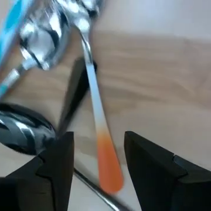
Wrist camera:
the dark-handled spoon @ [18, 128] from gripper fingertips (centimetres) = 7.8
